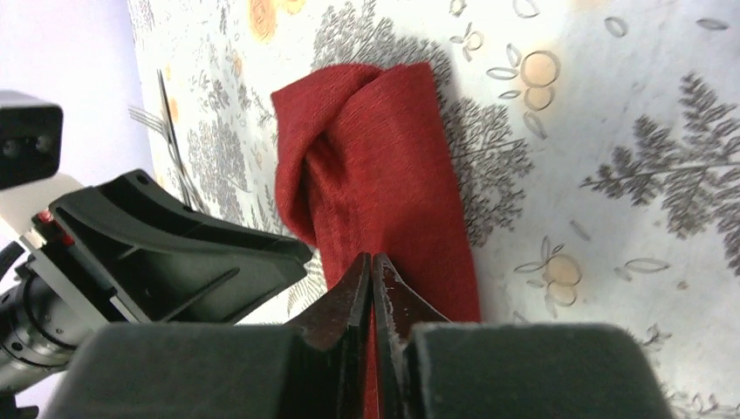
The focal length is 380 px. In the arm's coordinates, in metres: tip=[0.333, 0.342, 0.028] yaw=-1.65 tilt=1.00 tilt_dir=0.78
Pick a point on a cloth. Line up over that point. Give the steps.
Cloth: pixel (384, 209)
Going straight down, the gripper lands at: (412, 246)
Gap right in the picture ≈ 0.002 m
Gap up in the picture ≈ 0.020 m
Picture right, in the arm's axes = (cos(yaw), sin(yaw)) = (cos(-1.65), sin(-1.65)) = (-0.079, -0.997)
Picture up, in the arm's axes = (-sin(yaw), cos(yaw)) = (0.997, -0.079)
Move = gap right · picture right + gap up · picture up = 0.002 · (-0.079, -0.997) + 0.020 · (0.997, -0.079) = (0.020, -0.004) m
Goal = tip + move = (0.333, 0.342) + (0.020, -0.004) = (0.353, 0.338) m
Length of the move = √(0.020² + (-0.004)²) = 0.02040 m
Lined up before moving (within 0.02 m)? 0.02040 ≥ 0.02, so no
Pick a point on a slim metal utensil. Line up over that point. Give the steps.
Slim metal utensil: pixel (167, 116)
Going straight down, the gripper lands at: (412, 246)
Gap right in the picture ≈ -0.381 m
Gap up in the picture ≈ 0.045 m
Picture right, in the arm's axes = (cos(yaw), sin(yaw)) = (cos(-1.65), sin(-1.65)) = (-0.079, -0.997)
Picture up, in the arm's axes = (-sin(yaw), cos(yaw)) = (0.997, -0.079)
Move = gap right · picture right + gap up · picture up = -0.381 · (-0.079, -0.997) + 0.045 · (0.997, -0.079) = (0.075, 0.376) m
Goal = tip + move = (0.333, 0.342) + (0.075, 0.376) = (0.408, 0.718) m
Length of the move = √(0.075² + 0.376²) = 0.383 m
Lined up before moving (within 0.02 m)? 0.383 ≥ 0.02, so no
